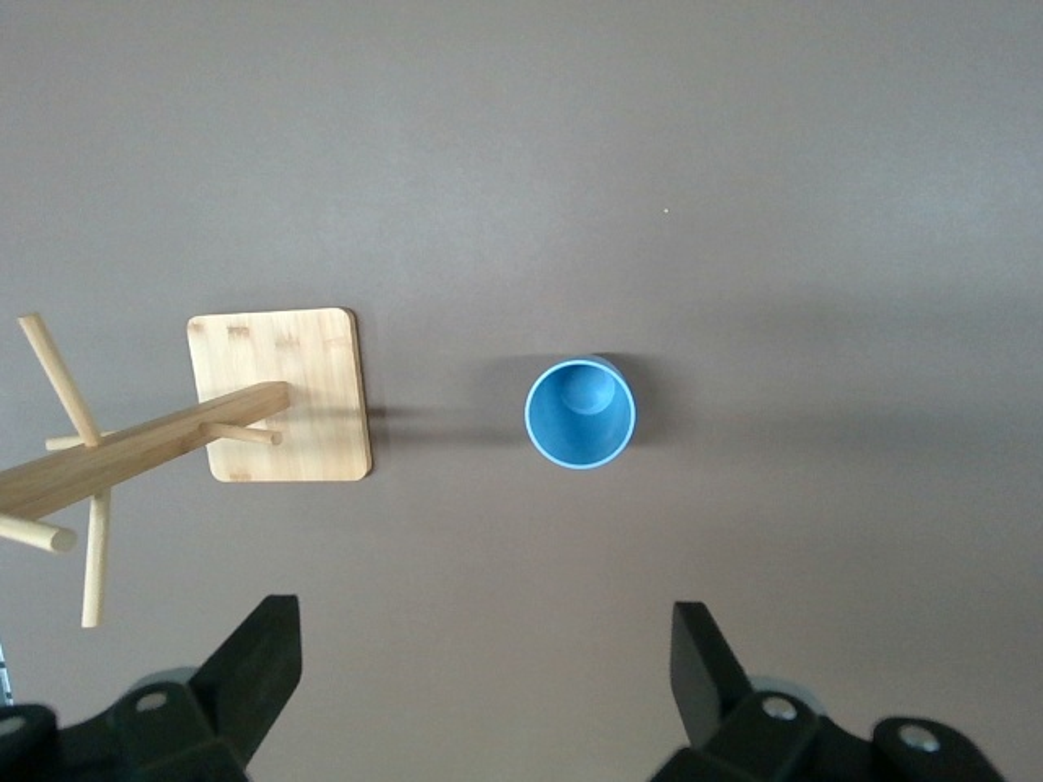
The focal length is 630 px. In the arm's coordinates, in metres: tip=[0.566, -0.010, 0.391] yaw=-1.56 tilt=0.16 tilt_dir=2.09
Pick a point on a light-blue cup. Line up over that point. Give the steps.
Light-blue cup: pixel (580, 411)
Spot straight below the gripper: (579, 393)
Error right in the picture ≈ 0.001 m
Error up in the picture ≈ -0.015 m
Picture right, in the arm's axes = (cos(yaw), sin(yaw)) = (cos(-1.56), sin(-1.56)) = (0.011, -1.000)
Picture up, in the arm's axes = (-sin(yaw), cos(yaw)) = (1.000, 0.011)
Move = error right × picture right + error up × picture up = 0.001 × (0.011, -1.000) + (-0.015) × (1.000, 0.011) = (-0.015, -0.001) m
Goal = tip + move = (0.566, -0.010) + (-0.015, -0.001) = (0.551, -0.011) m
Distance to move = √((-0.015)² + (-0.001)²) = 0.015 m
Lined up already (within 0.02 m)? 0.015 < 0.02, so yes
